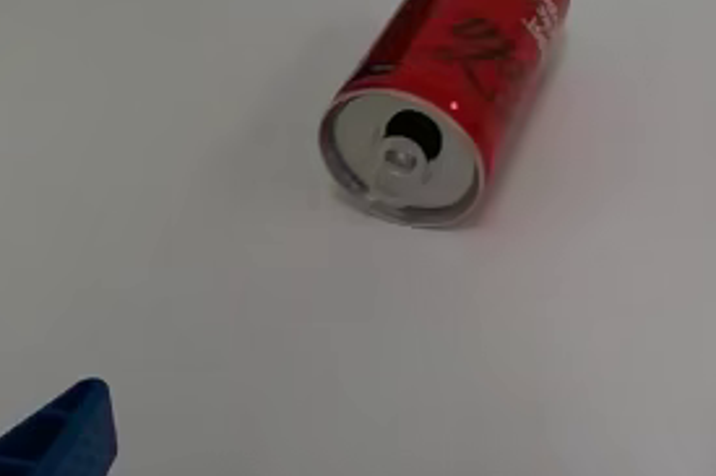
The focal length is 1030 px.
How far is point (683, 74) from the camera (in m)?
0.372
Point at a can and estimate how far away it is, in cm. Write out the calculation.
Location: (451, 71)
Edge pixels: (379, 39), (526, 112)
Size in the image = sqrt((526 - 379)**2 + (112 - 39)**2) = 164 px
Real size ~ 5.2 cm
Depth = focal length * real size / size in the image = 1030 * 5.2 / 164 = 32.7 cm
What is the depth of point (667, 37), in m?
0.390
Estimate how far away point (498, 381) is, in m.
0.271
